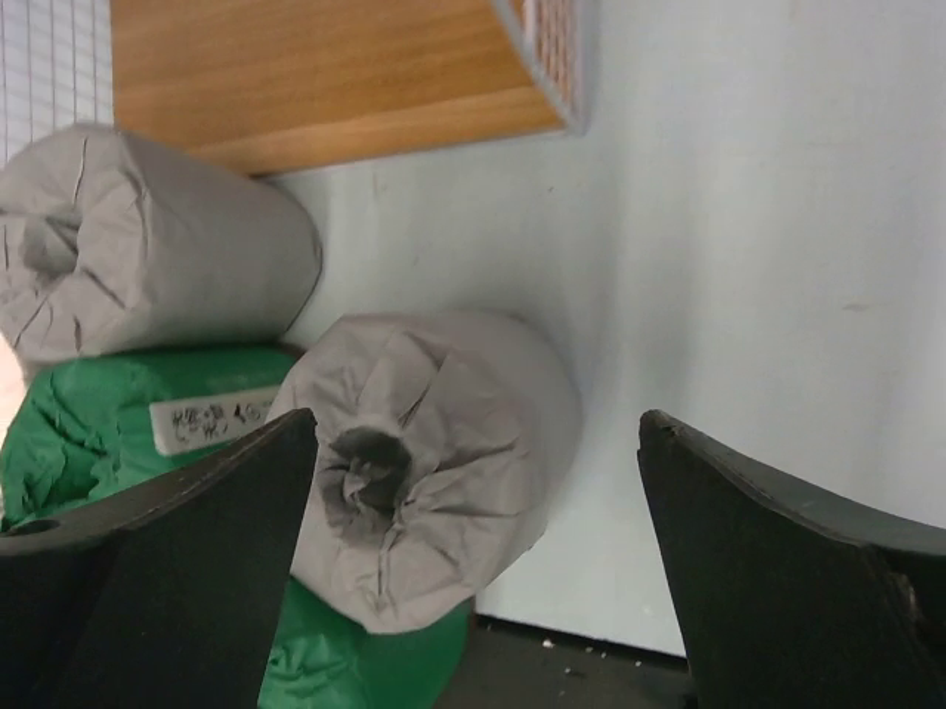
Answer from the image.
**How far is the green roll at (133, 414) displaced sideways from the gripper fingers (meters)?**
About 0.132 m to the left, I think.

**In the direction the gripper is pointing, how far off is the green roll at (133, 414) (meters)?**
0.041 m in the pointing direction.

